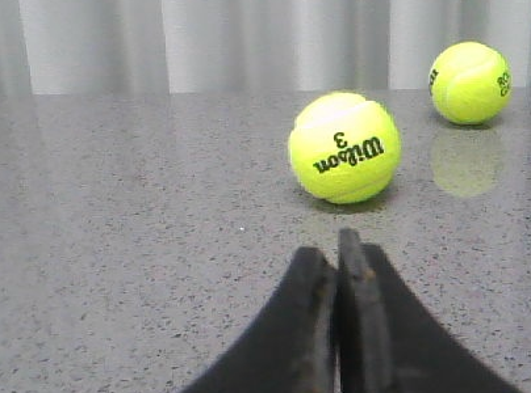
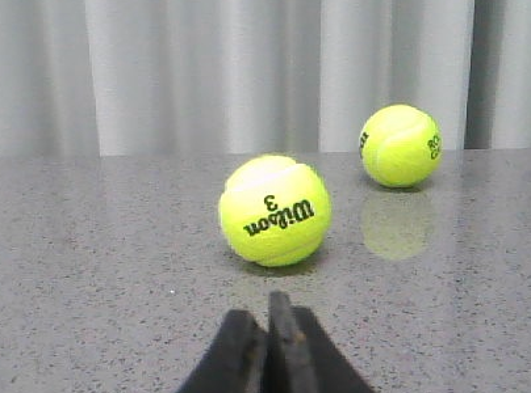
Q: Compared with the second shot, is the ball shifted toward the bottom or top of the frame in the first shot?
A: Top
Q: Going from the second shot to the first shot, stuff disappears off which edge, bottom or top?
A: Top
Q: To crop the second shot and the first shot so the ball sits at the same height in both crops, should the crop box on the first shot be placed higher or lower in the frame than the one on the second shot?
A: Higher
